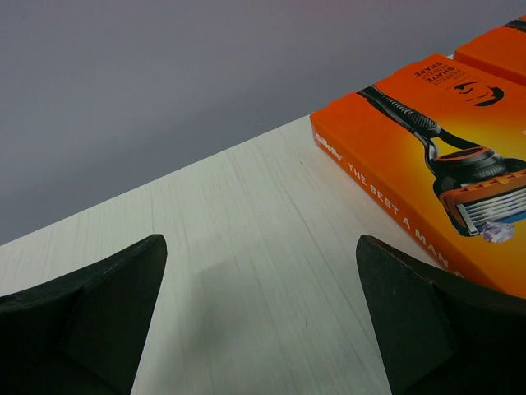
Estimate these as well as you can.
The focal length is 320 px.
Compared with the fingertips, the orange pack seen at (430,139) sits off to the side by nine centimetres right.
